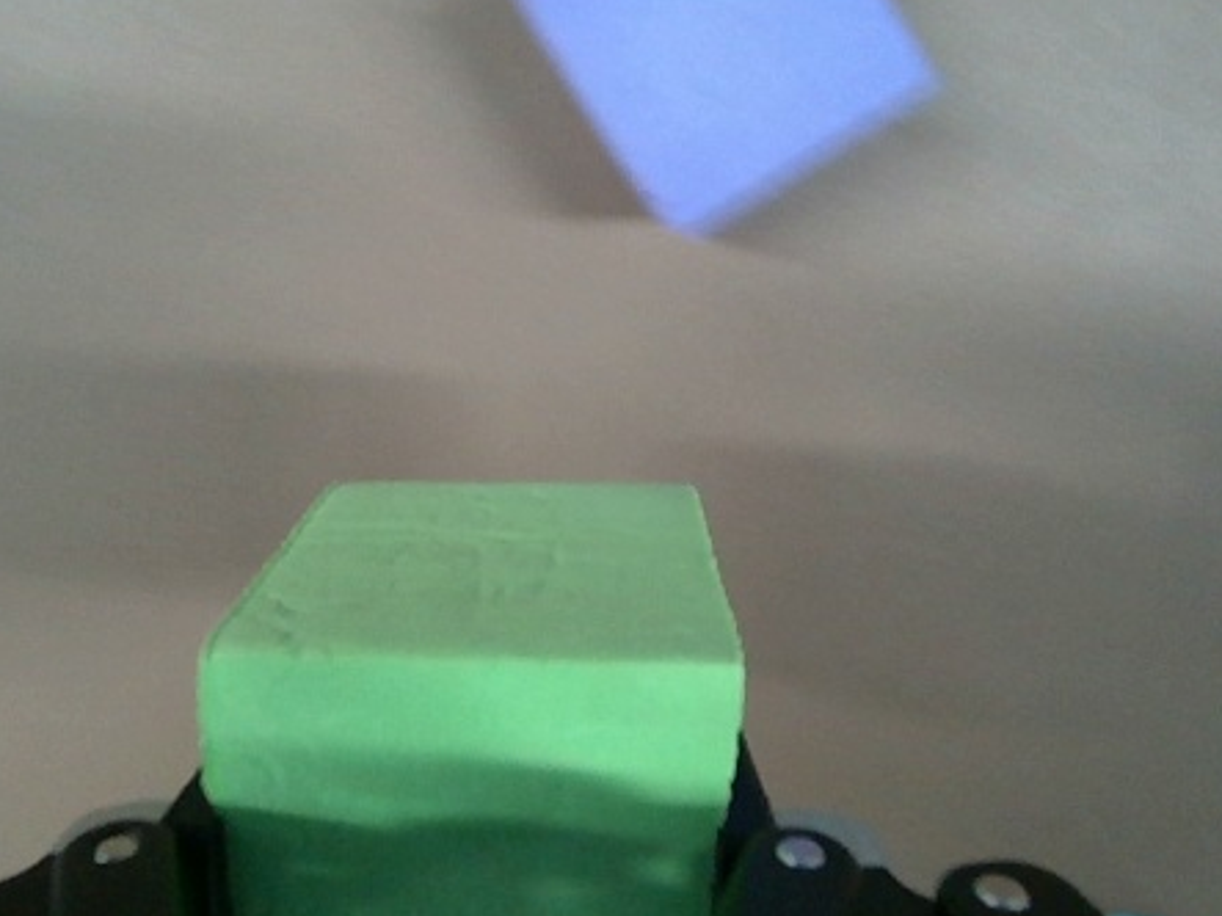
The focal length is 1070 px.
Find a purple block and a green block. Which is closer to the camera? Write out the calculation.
Purple block: at (718, 20), depth: about 20.5 cm
Green block: at (473, 691), depth: about 12.6 cm
Compare the depths: 12.6 < 20.5
Answer: green block
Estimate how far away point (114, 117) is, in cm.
27.2
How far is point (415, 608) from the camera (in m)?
0.138
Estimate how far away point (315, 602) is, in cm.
13.9
